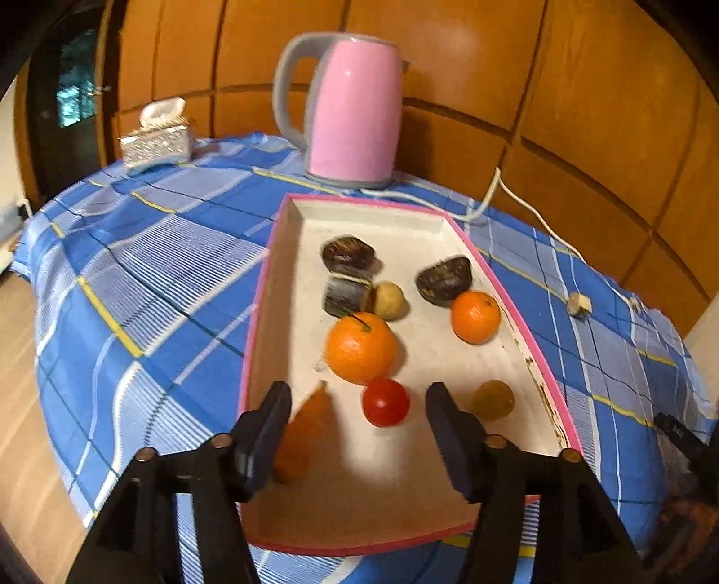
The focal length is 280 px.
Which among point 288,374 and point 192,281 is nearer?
point 288,374

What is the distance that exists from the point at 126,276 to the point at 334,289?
0.682 feet

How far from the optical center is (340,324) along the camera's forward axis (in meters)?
0.153

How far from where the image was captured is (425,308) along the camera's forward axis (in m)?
0.221

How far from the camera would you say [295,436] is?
0.117 m

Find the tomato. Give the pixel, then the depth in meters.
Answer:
(385,402), 0.126 meters

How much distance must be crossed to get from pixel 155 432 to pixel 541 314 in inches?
14.47

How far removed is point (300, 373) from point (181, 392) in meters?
0.076

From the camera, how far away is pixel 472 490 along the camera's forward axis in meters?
0.059

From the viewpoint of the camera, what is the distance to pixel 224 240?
25.4cm

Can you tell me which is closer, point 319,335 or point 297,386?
point 297,386

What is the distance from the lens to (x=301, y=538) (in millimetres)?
95

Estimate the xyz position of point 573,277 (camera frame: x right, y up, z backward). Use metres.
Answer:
(0.362, 0.061, -0.358)

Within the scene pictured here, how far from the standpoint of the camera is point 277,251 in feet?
0.706

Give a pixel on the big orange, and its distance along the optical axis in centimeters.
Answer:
(361, 348), 14.4 centimeters

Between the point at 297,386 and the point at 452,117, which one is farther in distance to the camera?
the point at 452,117

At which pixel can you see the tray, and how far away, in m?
[259, 315], 0.154 m

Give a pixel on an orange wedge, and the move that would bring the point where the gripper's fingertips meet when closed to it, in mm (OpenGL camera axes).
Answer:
(310, 427), offset (-23, -21, 5)

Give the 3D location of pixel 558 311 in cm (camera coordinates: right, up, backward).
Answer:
(25.1, 0.3, -27.9)

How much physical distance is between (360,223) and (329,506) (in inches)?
10.74

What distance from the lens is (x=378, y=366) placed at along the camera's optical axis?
148 millimetres
